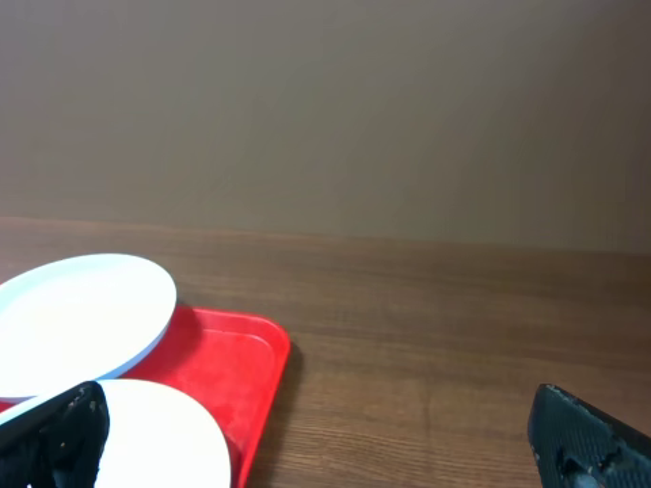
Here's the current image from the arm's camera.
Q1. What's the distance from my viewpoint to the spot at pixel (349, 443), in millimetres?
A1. The depth is 311 mm.

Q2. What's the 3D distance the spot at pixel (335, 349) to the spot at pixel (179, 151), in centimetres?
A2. Approximately 35.8 cm.

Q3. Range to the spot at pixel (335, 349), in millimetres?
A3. About 405 mm.

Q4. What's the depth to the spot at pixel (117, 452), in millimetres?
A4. Estimated at 291 mm.

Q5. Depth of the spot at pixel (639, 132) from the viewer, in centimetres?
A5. Close to 53.4 cm.

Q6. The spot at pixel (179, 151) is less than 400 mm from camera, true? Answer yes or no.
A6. No

